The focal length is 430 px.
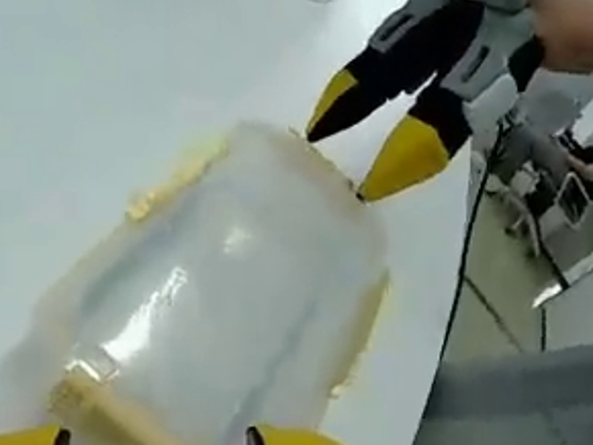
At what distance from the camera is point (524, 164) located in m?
2.912

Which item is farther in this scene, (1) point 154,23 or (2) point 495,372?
(1) point 154,23

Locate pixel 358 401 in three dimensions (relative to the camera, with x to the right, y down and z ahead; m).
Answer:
(0.047, 0.116, 0.270)

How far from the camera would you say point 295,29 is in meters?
0.544

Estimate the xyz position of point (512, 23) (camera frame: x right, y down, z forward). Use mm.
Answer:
(119, -98, 187)

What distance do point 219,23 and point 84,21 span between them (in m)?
0.163

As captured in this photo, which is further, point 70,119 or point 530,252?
point 530,252

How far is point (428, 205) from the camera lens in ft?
1.562

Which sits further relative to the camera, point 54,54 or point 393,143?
point 54,54

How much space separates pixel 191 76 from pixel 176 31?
72mm

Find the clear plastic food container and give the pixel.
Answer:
(223,305)

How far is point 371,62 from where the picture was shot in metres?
0.244

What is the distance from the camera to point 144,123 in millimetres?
288

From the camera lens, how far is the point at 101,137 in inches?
10.14

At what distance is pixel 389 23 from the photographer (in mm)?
247

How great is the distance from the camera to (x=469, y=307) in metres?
2.047

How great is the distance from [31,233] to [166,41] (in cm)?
24.1

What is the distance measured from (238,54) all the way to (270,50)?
0.202 feet
